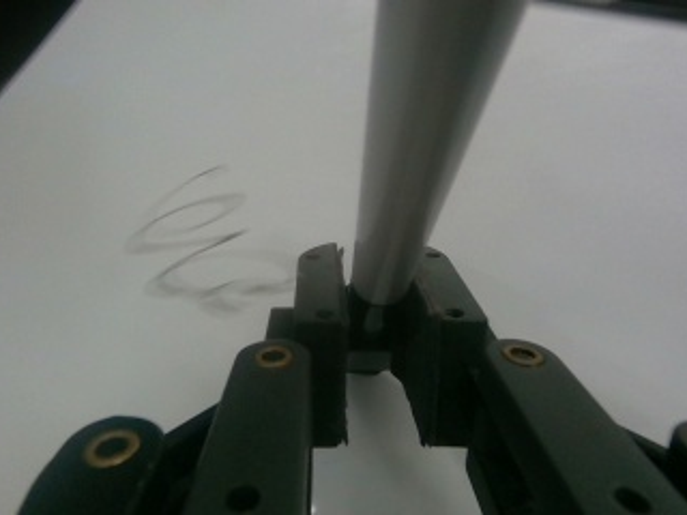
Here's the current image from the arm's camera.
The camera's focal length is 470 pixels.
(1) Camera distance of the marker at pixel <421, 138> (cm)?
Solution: Roughly 5.3 centimeters.
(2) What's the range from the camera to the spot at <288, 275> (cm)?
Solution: Depth: 13.4 centimeters.
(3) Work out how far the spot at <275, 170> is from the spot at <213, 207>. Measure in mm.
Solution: Estimated: 24 millimeters.
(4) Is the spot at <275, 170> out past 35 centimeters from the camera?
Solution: No
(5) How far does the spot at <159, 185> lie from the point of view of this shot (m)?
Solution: It's roughly 0.165 meters from the lens.
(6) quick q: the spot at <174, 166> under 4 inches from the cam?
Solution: No
